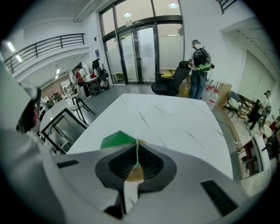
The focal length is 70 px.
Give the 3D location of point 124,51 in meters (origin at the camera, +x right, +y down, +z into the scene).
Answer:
(-0.606, -2.578, 2.256)

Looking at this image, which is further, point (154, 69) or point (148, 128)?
point (154, 69)

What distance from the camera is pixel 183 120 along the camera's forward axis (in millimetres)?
287

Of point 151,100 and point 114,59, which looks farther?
point 114,59

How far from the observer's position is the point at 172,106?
1.257 feet

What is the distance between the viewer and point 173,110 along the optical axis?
14.00 inches

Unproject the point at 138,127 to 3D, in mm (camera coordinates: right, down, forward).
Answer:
(0, 78, 296)

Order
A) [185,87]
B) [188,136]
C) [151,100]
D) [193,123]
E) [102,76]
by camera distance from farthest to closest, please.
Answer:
1. [102,76]
2. [185,87]
3. [151,100]
4. [193,123]
5. [188,136]

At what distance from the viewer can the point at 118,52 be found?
93.90 inches

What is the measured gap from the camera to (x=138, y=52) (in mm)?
2124

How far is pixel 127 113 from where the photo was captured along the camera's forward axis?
0.377 m

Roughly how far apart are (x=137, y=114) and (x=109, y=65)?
3.927 meters

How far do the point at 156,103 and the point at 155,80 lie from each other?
2610 mm

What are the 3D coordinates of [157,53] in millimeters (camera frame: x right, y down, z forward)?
(687, -2085, 1931)

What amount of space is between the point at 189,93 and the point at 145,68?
199.2 centimetres

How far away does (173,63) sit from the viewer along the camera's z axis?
1.943 metres

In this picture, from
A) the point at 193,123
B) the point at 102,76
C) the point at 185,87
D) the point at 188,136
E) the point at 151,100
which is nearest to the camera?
the point at 188,136

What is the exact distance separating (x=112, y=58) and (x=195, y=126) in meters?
3.963

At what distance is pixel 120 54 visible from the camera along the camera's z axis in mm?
2378

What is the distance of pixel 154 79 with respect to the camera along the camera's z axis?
104.64 inches

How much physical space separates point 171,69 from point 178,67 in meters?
1.023

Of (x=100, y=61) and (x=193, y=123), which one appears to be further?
(x=100, y=61)

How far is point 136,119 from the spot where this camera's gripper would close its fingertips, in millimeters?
229

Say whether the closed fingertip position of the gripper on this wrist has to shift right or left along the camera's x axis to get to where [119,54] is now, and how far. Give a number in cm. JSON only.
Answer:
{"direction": "left", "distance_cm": 85.8}

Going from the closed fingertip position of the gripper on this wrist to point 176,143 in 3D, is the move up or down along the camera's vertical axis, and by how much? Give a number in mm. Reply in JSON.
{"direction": "down", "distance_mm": 70}

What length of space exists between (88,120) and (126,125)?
5.910 ft

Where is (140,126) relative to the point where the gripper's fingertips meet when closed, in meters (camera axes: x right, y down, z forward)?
(0.013, 0.021, 0.192)
